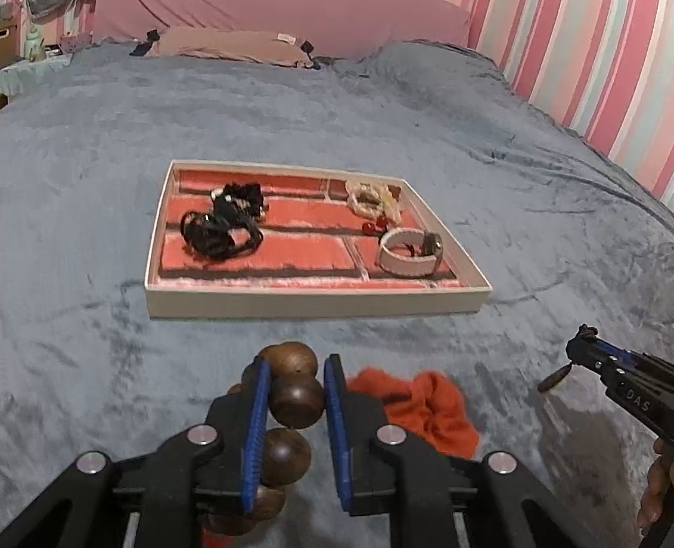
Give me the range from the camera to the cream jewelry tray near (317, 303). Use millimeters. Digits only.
301

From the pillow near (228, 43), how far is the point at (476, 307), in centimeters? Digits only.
152.2

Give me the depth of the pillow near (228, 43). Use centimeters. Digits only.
131.5

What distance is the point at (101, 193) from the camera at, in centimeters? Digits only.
37.5

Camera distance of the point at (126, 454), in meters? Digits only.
0.180

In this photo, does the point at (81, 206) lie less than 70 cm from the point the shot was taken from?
yes

